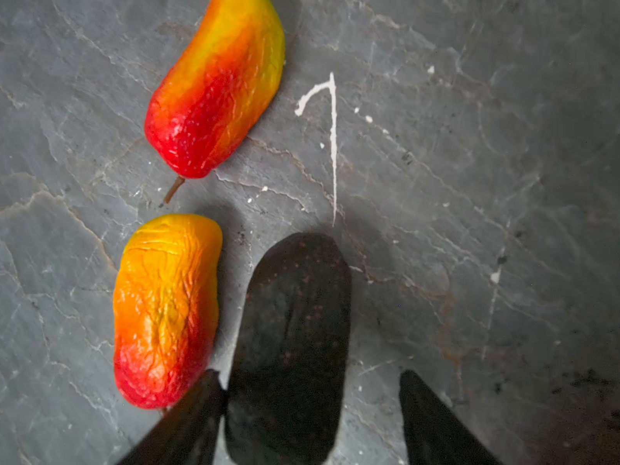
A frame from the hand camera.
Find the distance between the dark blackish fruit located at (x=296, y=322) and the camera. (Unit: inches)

Roughly 3.7 inches.

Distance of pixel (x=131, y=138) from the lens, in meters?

0.147 meters.

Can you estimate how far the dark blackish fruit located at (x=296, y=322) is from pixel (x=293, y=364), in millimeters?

I get 13 millimeters.

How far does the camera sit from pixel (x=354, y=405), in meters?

About 0.127 meters from the camera.

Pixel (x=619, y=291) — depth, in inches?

Depth: 4.2 inches.

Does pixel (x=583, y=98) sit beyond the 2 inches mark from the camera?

Yes

